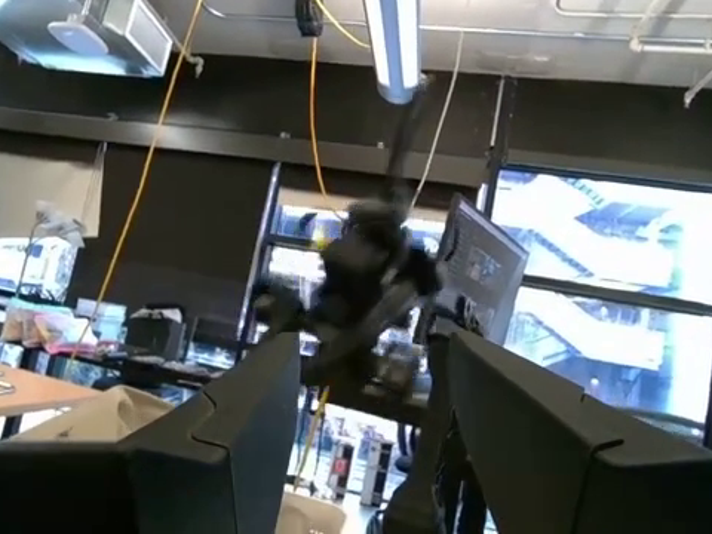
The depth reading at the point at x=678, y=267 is 322 centimetres.
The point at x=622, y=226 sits 328 centimetres from the camera.
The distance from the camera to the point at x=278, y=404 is 8 centimetres.
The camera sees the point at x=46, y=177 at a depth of 353 centimetres.
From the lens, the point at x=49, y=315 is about 231 centimetres away.
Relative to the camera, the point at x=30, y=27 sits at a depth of 316 centimetres.
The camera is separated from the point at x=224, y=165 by 344 centimetres.
